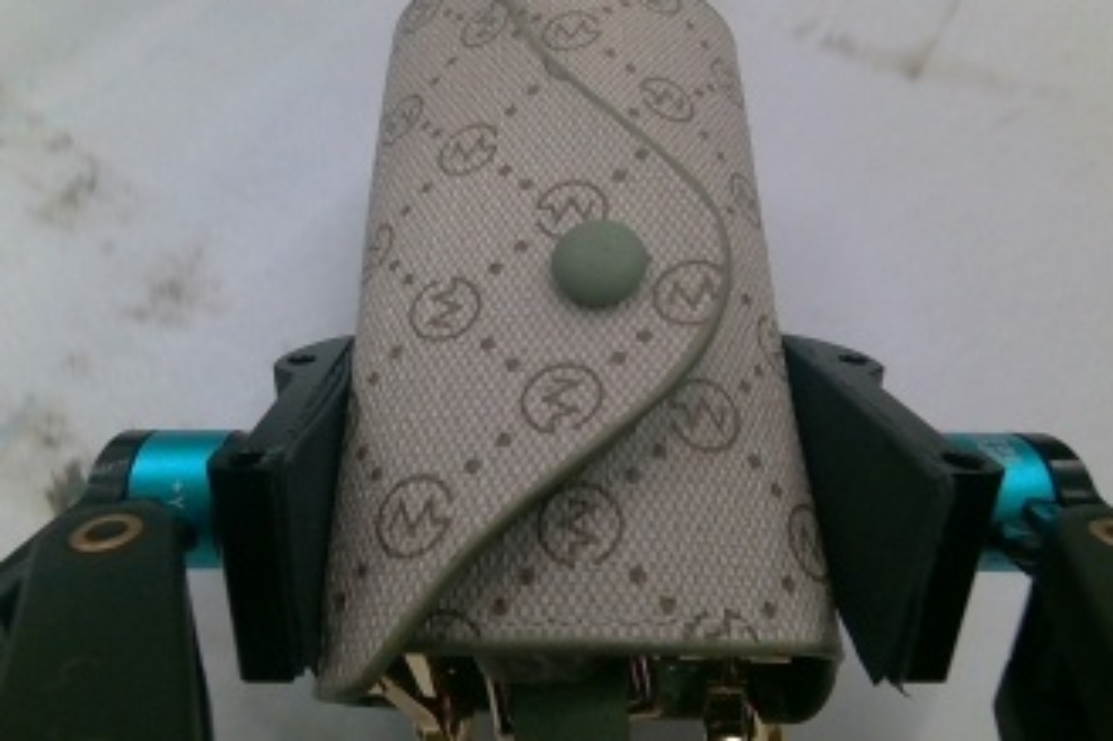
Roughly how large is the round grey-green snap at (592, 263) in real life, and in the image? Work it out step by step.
Physical span ≈ 1.0 cm
Endpoints: (553, 263), (647, 263)
Apparent span = 647 - 553 = 94 px
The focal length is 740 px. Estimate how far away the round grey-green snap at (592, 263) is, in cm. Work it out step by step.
Distance from the camera = focal length * physical span / apparent span = 740 * 1.0 / 94 = 7.9 cm
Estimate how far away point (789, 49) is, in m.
0.175
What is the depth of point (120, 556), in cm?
6.2
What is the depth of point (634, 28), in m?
0.098
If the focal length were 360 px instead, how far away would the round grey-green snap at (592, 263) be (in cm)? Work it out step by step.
Distance from the camera = focal length * physical span / apparent span = 360 * 1.0 / 94 = 3.8 cm
